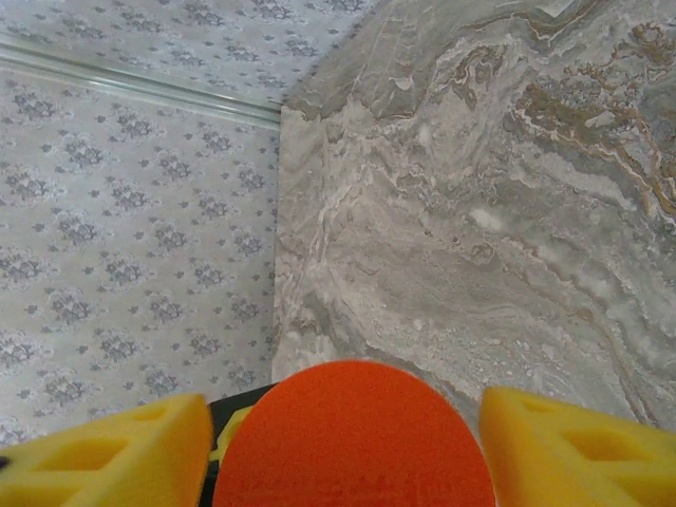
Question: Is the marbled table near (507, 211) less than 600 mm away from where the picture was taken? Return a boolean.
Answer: True

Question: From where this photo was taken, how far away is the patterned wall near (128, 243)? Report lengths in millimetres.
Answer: 638 mm

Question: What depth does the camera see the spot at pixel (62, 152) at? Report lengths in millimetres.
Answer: 601 mm

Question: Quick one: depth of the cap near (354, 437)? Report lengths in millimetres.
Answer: 79 mm

